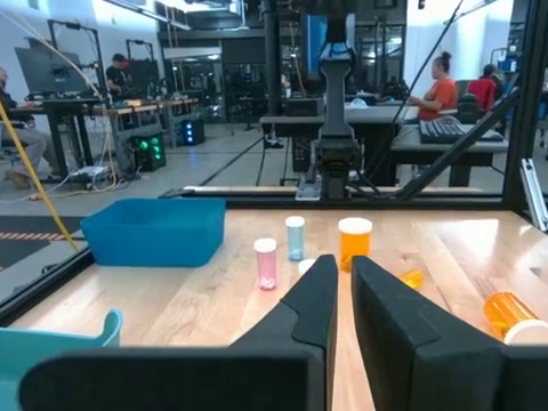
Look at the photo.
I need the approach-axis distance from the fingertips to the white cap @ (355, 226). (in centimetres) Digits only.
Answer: 36
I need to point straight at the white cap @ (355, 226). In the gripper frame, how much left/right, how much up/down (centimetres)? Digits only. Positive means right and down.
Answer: [+5, +14]
